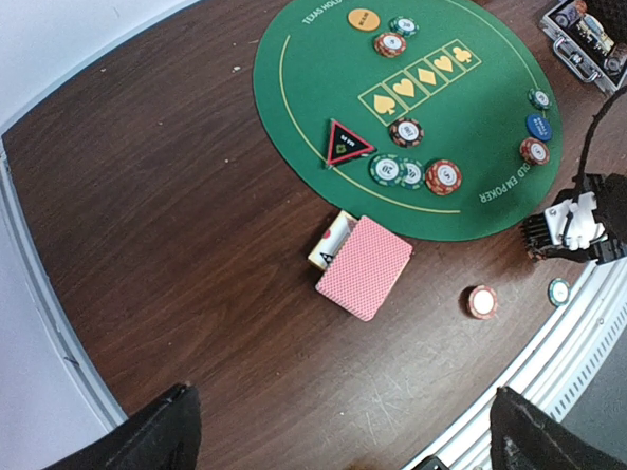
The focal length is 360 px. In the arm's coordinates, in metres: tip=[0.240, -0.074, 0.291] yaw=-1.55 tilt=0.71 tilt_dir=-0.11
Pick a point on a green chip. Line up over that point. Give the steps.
Green chip: pixel (387, 168)
Spot straight below the gripper: (313, 349)
Gap right in the image: about 0.083 m
Gap up in the image: about 0.207 m
Image right, in the arm's axes = (cos(yaw), sin(yaw)) = (cos(-1.55), sin(-1.55)) = (0.021, -1.000)
Image up, in the arm's axes = (-sin(yaw), cos(yaw)) = (1.000, 0.021)
Move = gap right * image right + gap up * image up = 0.083 * (0.021, -1.000) + 0.207 * (1.000, 0.021) = (0.209, -0.079) m
Target = tip + move = (0.240, -0.074) + (0.209, -0.079) = (0.449, -0.153) m
Length of the move = sqrt(0.209^2 + (-0.079)^2) = 0.223 m
Lined up already (within 0.02 m)? 0.223 >= 0.02, so no
